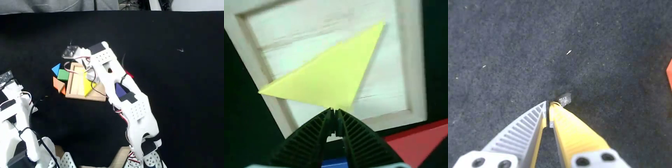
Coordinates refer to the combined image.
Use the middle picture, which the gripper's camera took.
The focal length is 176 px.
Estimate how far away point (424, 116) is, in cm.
14.6
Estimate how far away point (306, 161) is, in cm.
8.4
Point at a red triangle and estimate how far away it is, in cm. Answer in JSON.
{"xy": [418, 141], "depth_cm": 16.1}
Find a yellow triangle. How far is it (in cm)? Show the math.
Pixel: (326, 74)
Edges: (319, 55), (349, 107)
Size in pixels = √((349 − 319)² + (107 − 55)²) = 60 px
Physical size ≈ 4.8 cm
Depth = focal length × physical size / size in pixels = 176 × 4.8 / 60 = 14.1 cm
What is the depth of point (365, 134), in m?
0.102
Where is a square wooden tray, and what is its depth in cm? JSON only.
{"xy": [414, 69], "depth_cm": 13.0}
